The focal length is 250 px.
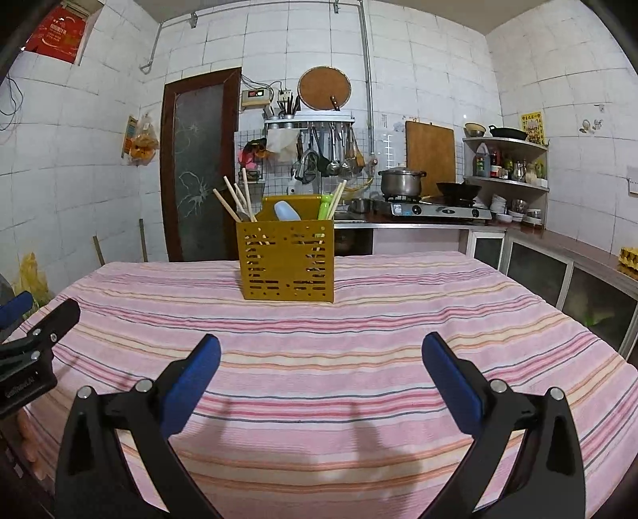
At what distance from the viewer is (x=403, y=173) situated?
1252mm

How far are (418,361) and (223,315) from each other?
0.893 ft

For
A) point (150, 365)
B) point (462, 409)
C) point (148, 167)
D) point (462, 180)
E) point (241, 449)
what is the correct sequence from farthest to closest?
point (462, 180), point (148, 167), point (150, 365), point (241, 449), point (462, 409)

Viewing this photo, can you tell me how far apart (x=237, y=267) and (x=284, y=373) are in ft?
1.154

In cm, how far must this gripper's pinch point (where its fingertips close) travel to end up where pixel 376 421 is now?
11.2

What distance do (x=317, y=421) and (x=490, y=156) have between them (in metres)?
2.076

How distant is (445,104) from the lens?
1.487 m

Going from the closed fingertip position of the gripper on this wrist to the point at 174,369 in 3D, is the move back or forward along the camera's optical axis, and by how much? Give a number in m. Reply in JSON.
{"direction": "back", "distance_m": 0.057}

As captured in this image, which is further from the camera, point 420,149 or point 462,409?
point 420,149

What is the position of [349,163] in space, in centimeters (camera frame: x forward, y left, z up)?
(152.2, -19.2, 65.2)

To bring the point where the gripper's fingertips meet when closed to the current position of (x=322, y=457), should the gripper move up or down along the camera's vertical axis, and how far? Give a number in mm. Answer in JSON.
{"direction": "down", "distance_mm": 105}

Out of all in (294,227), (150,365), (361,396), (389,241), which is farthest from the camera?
(389,241)

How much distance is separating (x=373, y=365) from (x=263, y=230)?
0.245 meters

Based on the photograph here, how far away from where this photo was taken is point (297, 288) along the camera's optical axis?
39.1 cm

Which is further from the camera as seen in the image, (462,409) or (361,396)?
(361,396)

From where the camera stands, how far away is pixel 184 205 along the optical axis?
1.622 metres

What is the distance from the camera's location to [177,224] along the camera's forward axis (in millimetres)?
1654

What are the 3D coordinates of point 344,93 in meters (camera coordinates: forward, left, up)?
(1.426, -0.168, 1.184)

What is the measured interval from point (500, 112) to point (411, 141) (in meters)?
1.138

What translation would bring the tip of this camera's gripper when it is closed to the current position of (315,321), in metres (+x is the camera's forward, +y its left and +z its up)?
(0.195, 0.007, -0.043)

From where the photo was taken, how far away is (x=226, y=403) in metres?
0.185

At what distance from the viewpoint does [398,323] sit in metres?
0.309

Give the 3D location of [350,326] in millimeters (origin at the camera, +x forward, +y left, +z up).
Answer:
(310, -39, -83)

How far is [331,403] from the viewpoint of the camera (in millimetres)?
191

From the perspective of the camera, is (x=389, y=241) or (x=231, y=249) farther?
(x=231, y=249)

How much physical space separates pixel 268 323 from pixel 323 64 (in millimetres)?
1835

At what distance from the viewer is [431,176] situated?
162.7 centimetres
